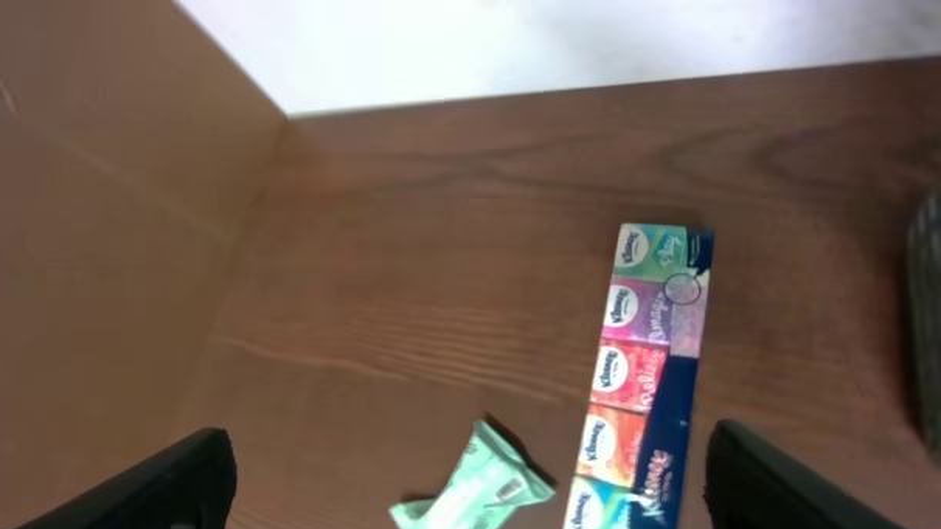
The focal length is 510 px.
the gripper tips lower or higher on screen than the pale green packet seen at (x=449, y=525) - higher
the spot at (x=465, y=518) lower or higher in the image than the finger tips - lower
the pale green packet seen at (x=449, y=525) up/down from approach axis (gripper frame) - down: 0.29 m
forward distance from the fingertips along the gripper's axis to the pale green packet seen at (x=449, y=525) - 0.21 m
